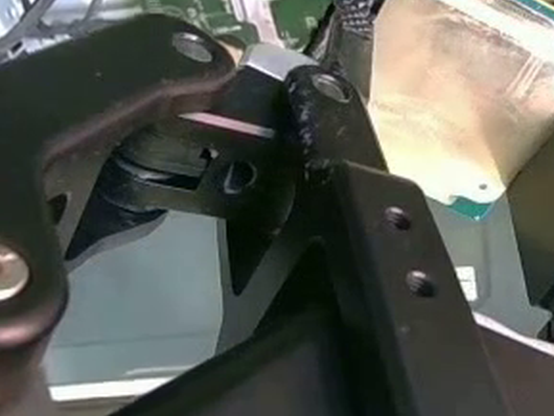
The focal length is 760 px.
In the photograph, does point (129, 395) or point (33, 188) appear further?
point (129, 395)

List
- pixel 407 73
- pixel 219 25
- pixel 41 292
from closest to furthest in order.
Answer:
pixel 41 292
pixel 407 73
pixel 219 25

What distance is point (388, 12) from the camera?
0.132m

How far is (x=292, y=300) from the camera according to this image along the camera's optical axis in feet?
0.312

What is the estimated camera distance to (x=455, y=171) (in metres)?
0.149

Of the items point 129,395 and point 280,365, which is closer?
point 280,365

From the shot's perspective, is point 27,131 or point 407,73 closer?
point 27,131

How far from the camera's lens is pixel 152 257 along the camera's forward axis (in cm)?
31.3

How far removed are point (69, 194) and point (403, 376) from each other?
4.4cm

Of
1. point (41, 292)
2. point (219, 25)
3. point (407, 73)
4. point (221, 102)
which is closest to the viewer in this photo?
point (41, 292)

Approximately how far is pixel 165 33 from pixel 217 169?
21mm

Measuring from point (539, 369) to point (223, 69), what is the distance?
5.7 centimetres

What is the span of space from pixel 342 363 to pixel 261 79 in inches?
2.13

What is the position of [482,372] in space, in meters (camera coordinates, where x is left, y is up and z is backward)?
(-0.019, -0.016, -0.071)

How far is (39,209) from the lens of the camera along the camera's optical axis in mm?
74

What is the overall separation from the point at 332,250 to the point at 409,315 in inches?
0.59

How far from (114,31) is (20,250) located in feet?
0.135

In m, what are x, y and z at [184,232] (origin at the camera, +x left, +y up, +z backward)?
(0.036, -0.010, -0.323)

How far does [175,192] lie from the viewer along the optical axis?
0.112 metres

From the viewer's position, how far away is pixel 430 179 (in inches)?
5.95

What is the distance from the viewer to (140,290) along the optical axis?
11.66 inches

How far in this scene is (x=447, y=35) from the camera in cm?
13.3

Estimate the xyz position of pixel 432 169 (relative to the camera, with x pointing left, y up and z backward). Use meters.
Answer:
(-0.031, 0.008, -0.150)
